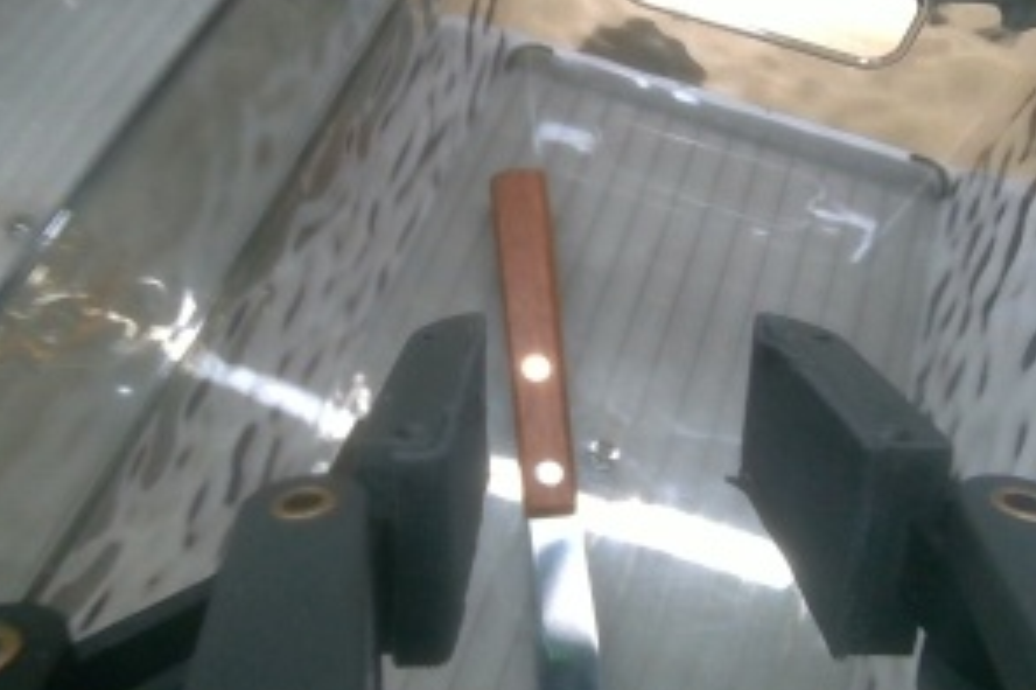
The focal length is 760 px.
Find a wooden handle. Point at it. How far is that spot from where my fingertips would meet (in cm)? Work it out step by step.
Where the fingertips would meet: pixel (608, 366), depth ≈ 11.2 cm
Wooden handle: pixel (519, 190), depth ≈ 21.8 cm
Forward = object depth − fingertip depth = 21.8 − 11.2 = 10.6 cm
Right of the fingertips ≈ -1.7 cm
Down from the fingertips ≈ -4.4 cm
Distance = √(forward² + right² + down²) = √(10.6² + (-1.7)² + (-4.4)²) = 11.6 cm
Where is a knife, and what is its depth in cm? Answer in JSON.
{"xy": [561, 646], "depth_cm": 18.0}
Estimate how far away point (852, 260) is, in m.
0.232
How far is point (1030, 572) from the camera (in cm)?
5.9
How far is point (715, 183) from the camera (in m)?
0.241
